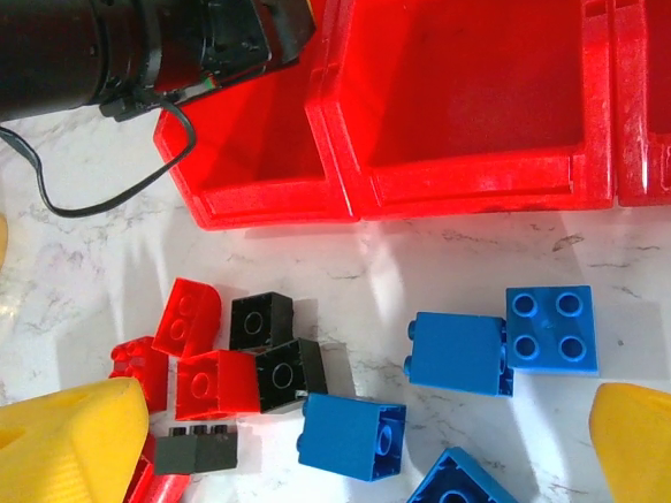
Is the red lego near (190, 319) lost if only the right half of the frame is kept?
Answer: yes
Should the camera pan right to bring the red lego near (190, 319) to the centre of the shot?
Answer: no
